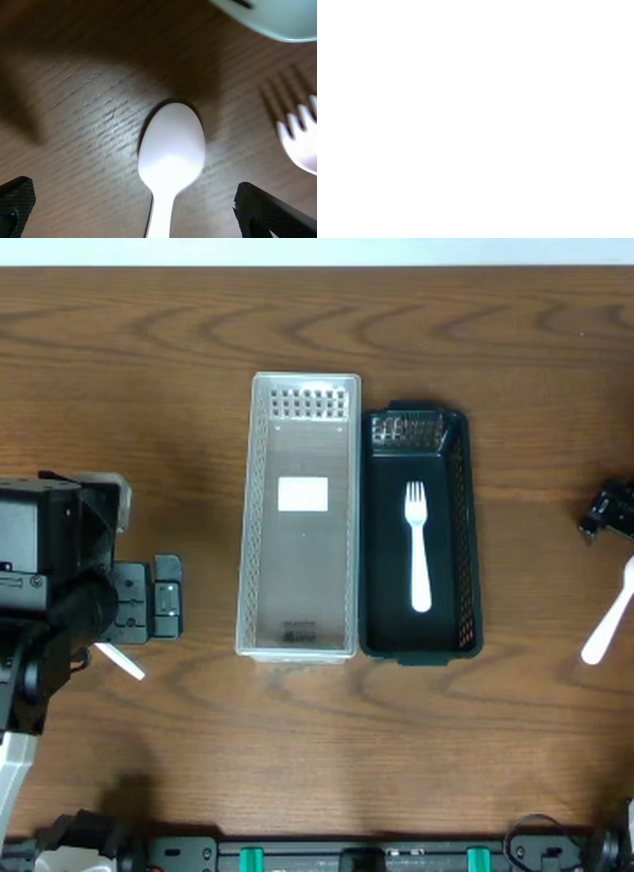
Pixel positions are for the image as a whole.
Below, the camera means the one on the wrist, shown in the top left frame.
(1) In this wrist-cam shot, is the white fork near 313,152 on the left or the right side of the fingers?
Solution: I'm going with right.
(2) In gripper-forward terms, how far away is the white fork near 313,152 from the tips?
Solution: Around 2.2 cm to go.
